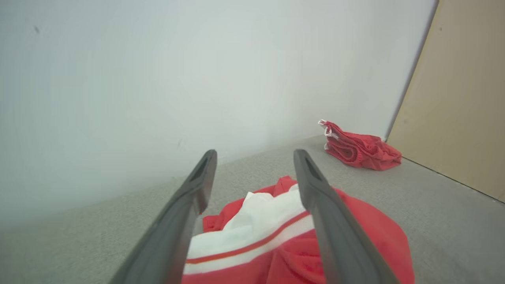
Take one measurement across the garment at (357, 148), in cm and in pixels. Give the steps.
True size: about 17.4 cm
Edge pixels: (327, 139), (400, 162)
Size in pixels = sqrt((400 - 327)^2 + (162 - 139)^2) = 77 px
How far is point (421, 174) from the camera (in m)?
0.433
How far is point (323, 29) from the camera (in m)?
0.580
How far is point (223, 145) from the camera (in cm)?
56.1
